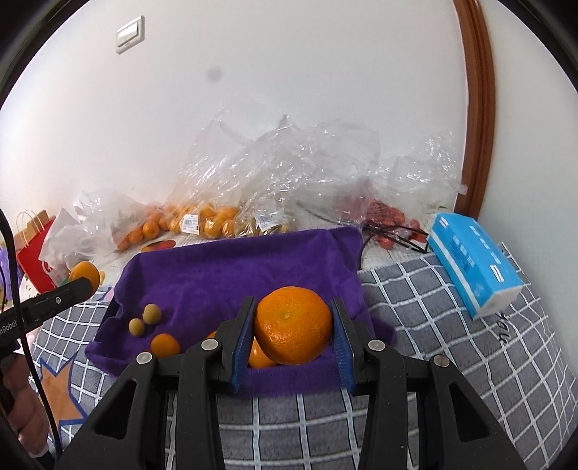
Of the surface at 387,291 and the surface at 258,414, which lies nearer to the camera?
the surface at 258,414
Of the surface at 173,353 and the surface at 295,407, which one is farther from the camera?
the surface at 173,353
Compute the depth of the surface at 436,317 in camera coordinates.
213 millimetres
